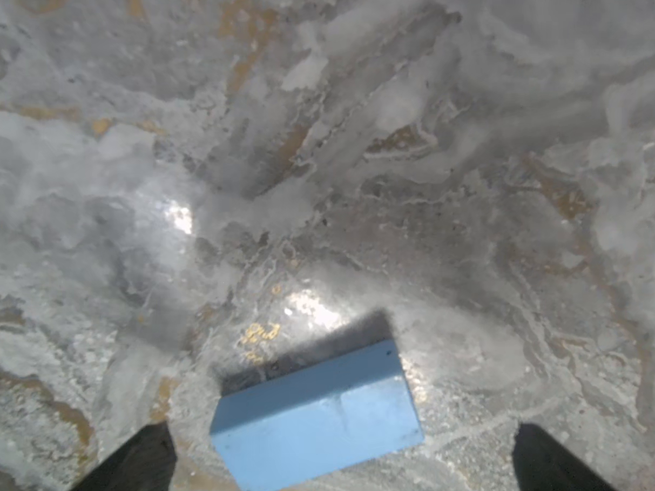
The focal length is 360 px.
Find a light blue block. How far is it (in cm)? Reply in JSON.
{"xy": [326, 417], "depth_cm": 10.8}
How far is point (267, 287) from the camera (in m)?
0.109
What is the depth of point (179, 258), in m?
0.105
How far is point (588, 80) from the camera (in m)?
0.094
